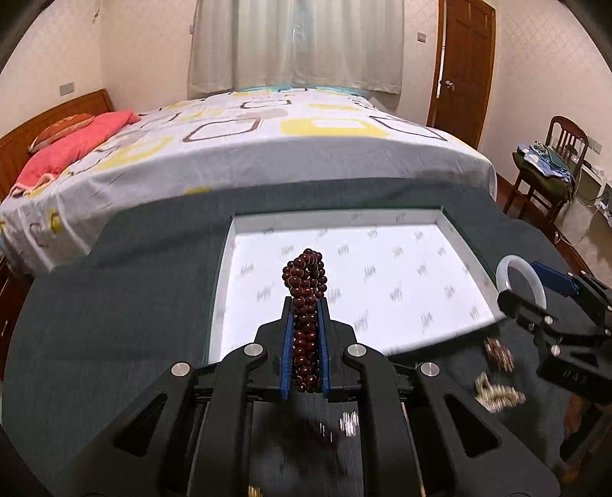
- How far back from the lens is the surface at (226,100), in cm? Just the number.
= 111.3
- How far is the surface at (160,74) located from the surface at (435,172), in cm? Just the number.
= 198.9
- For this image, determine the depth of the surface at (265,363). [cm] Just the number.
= 7.2
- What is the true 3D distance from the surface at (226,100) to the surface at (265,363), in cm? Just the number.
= 143.8
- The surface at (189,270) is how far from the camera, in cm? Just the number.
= 27.6
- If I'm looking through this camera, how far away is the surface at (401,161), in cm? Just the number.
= 48.9
